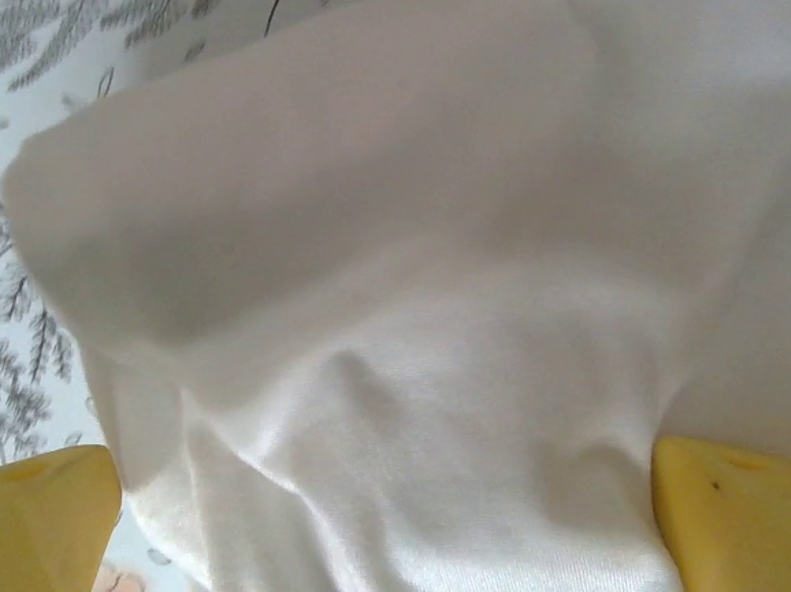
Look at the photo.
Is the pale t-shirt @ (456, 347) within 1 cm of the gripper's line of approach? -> no
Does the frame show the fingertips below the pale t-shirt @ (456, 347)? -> yes
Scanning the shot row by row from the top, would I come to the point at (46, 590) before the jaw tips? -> no
